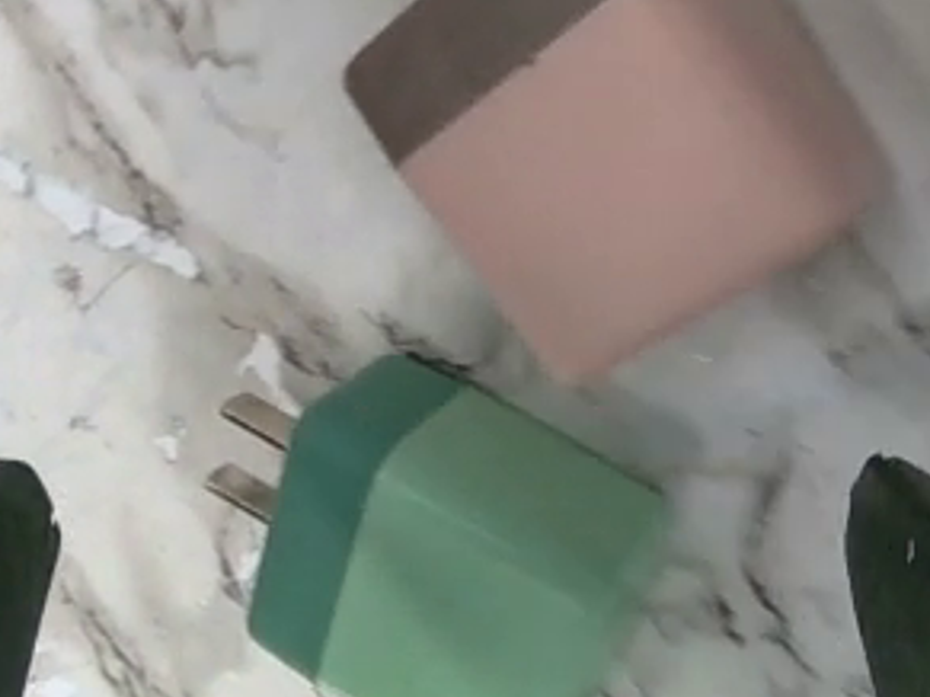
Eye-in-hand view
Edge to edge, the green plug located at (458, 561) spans 0.047m.
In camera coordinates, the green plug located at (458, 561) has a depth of 0.168m.
